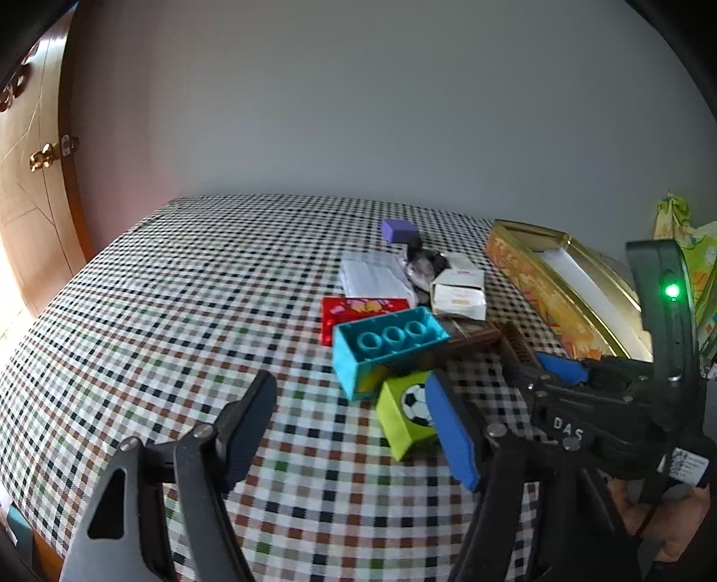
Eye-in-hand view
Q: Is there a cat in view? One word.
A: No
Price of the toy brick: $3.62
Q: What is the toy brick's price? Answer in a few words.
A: $3.62
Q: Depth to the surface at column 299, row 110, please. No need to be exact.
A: About 403 millimeters
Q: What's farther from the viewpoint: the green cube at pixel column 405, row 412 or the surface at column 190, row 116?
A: The surface at column 190, row 116
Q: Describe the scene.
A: A gripper with two dark fingers reaches over a surface covered in a checkered cloth, where a small pile of objects includes a teal toy brick and a green block with a soccer ball picture. An open gold-coloured box sits to the right, and a second device with a green light is beside it. A plain grey wall and a wooden door are in the background.
